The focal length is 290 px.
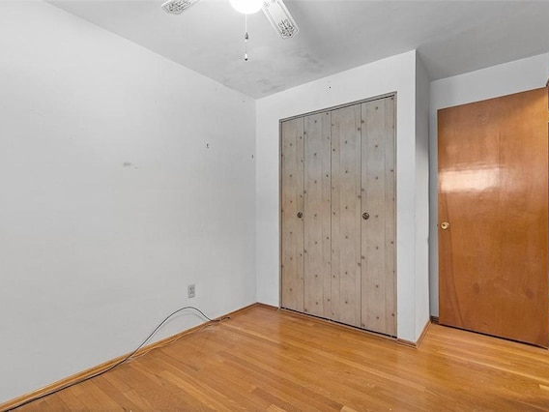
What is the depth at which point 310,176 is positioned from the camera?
2981mm

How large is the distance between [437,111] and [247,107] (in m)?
1.96

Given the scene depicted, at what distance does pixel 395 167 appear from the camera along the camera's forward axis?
2447 mm

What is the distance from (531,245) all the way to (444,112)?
1368 millimetres

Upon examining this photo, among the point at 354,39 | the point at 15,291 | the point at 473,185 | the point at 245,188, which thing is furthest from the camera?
the point at 245,188

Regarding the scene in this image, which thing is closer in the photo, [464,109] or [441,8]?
[441,8]

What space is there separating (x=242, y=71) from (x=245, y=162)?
945mm

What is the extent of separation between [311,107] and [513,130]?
5.78ft

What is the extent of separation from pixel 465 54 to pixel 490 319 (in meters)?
2.27

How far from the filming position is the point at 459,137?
267 centimetres

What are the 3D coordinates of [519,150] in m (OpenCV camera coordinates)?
(2.06, -0.47, 2.41)

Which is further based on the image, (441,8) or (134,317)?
(134,317)

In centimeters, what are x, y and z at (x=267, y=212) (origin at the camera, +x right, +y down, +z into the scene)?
(-8, 7, 331)

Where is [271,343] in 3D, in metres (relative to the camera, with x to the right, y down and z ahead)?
(-0.03, 1.14, 2.40)

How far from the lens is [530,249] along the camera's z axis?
2.36m

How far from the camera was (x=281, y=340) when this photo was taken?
2453mm

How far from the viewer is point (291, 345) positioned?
2.37 m

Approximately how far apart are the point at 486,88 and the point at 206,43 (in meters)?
2.50

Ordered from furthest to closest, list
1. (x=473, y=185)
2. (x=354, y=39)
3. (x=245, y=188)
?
1. (x=245, y=188)
2. (x=473, y=185)
3. (x=354, y=39)

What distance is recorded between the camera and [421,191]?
254cm

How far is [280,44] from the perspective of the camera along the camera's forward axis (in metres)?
2.23

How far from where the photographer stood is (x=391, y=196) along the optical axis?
2.47 meters

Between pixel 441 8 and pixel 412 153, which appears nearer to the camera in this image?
pixel 441 8
